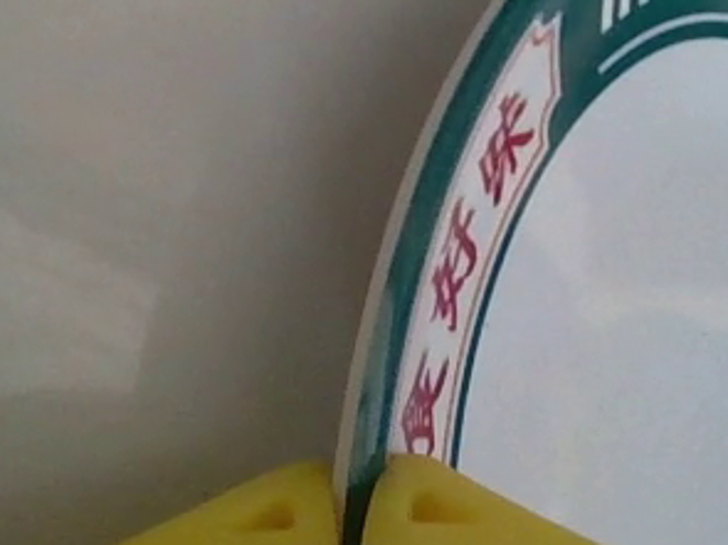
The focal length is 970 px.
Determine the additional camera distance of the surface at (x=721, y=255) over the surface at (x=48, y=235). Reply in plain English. By about 6.6cm.
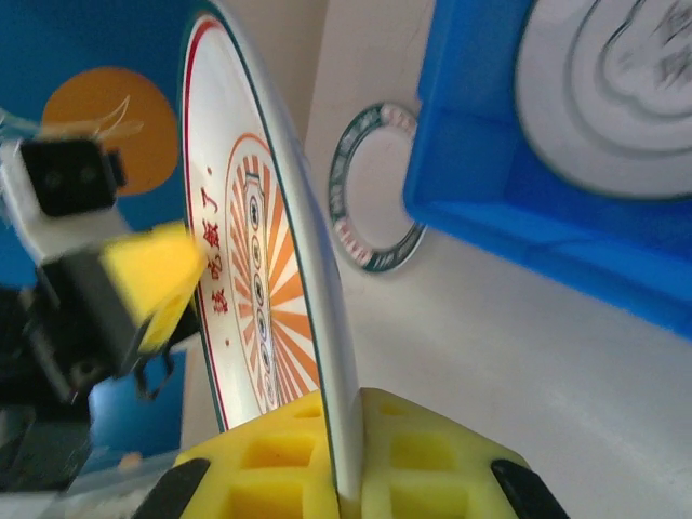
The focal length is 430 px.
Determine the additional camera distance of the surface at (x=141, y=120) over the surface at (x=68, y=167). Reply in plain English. By about 33.2cm.
